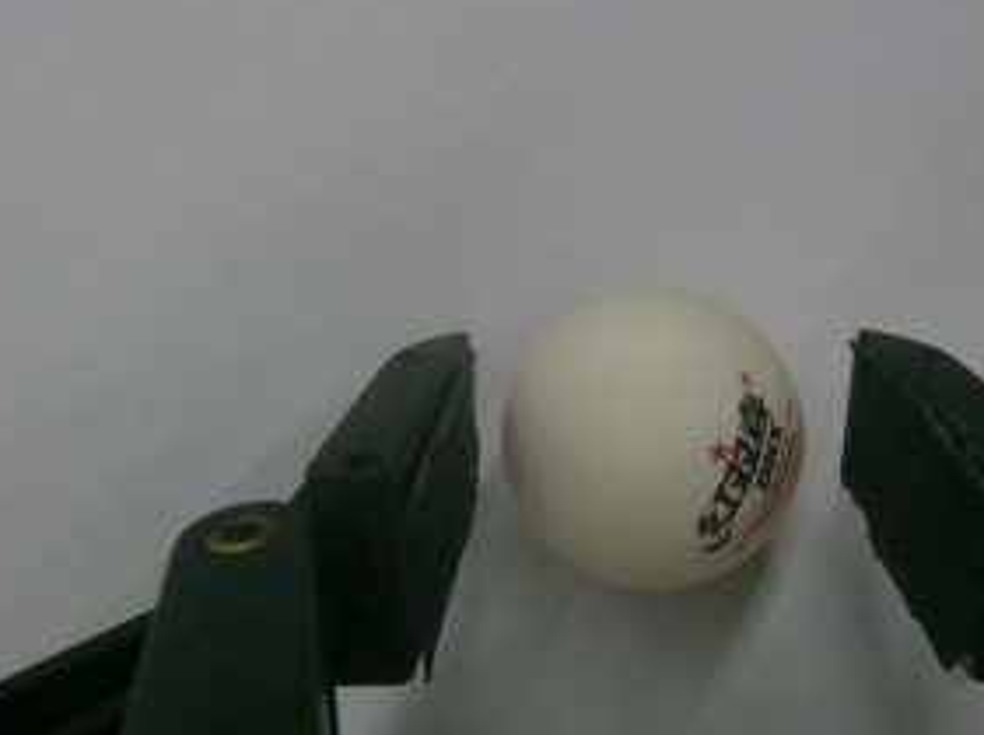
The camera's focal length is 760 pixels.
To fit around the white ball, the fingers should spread 0.033 m.
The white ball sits 0.078 m from the camera.
